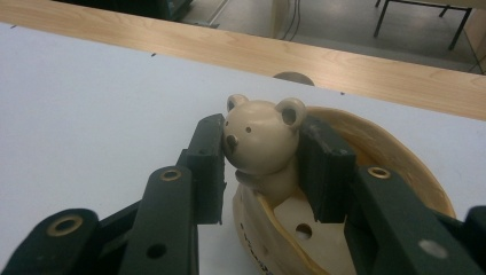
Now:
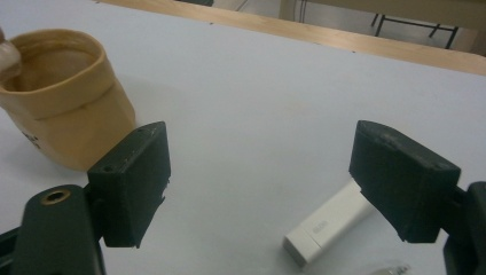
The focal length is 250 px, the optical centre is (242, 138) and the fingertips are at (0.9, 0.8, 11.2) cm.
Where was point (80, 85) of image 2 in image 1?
out of view
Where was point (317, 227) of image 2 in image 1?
out of view
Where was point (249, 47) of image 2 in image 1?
[197, 94]
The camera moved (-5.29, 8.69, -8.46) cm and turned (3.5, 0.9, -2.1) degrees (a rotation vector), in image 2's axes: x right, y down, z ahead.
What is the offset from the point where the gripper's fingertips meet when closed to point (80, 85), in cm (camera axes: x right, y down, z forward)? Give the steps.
Same point in image 1: out of view, so can't triangulate
Depth ≈ 14.5 cm
Right of the camera = (x - centre x) × depth / focal length = (80 - 242) × 14.5 / 250 = -9.4 cm
Down from the camera = (y - centre y) × depth / focal length = (85 - 138) × 14.5 / 250 = -3.1 cm
From the fingertips = (right, down, depth) - fingertips = (-9.4, -3.1, 14.5) - (0.9, 0.8, 11.2) = (-10.3, -3.9, 3.3) cm
Would the fingertips close on that exact spot? no
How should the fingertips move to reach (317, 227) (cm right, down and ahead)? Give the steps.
Same point in image 1: out of view, so can't triangulate
Depth ≈ 14.7 cm
Right of the camera = (x - centre x) × depth / focal length = (317 - 242) × 14.7 / 250 = 4.4 cm
Down from the camera = (y - centre y) × depth / focal length = (227 - 138) × 14.7 / 250 = 5.2 cm
From the fingertips = (right, down, depth) - fingertips = (4.4, 5.2, 14.7) - (0.9, 0.8, 11.2) = (3.5, 4.4, 3.5) cm
Would the fingertips close on that exact spot? no
